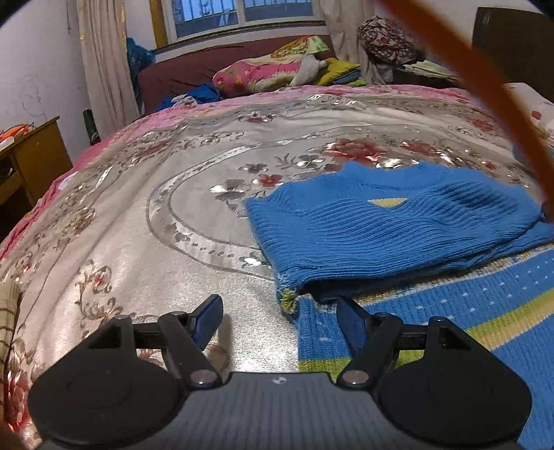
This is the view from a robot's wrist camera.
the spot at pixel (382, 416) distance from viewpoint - 44 millimetres
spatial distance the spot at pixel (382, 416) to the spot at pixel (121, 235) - 302 millimetres
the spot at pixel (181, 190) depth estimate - 317 millimetres
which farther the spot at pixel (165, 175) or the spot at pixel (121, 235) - The spot at pixel (165, 175)
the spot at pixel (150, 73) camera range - 1588 millimetres
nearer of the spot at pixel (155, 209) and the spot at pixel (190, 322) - The spot at pixel (190, 322)
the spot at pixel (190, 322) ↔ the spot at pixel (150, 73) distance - 2275 millimetres
